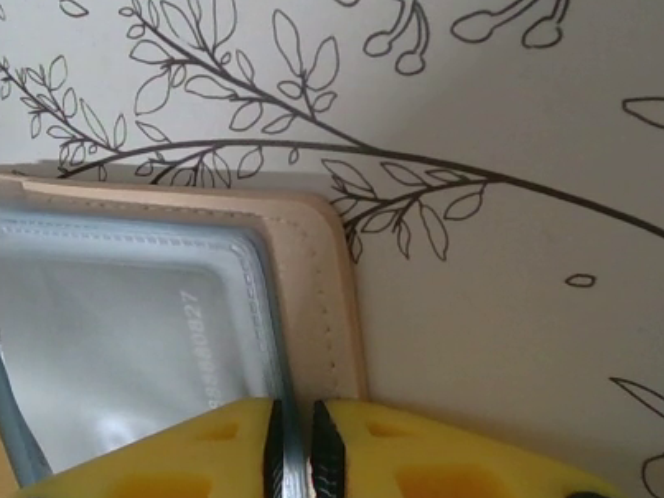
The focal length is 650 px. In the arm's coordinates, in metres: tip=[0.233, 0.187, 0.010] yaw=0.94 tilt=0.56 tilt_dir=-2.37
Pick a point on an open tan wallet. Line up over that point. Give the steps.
Open tan wallet: pixel (147, 312)
Spot straight below the gripper: (307, 424)
Gap right in the image ≈ -0.025 m
Gap up in the image ≈ 0.014 m
Image right, in the arm's axes = (cos(yaw), sin(yaw)) = (cos(0.94), sin(0.94)) = (0.590, 0.808)
Image up, in the arm's axes = (-sin(yaw), cos(yaw)) = (-0.808, 0.590)
Move = gap right × image right + gap up × image up = -0.025 × (0.590, 0.808) + 0.014 × (-0.808, 0.590) = (-0.026, -0.012) m
Goal = tip + move = (0.233, 0.187) + (-0.026, -0.012) = (0.207, 0.175) m
Length of the move = √((-0.026)² + (-0.012)²) = 0.029 m
Lined up already (within 0.02 m)? 0.029 ≥ 0.02, so no
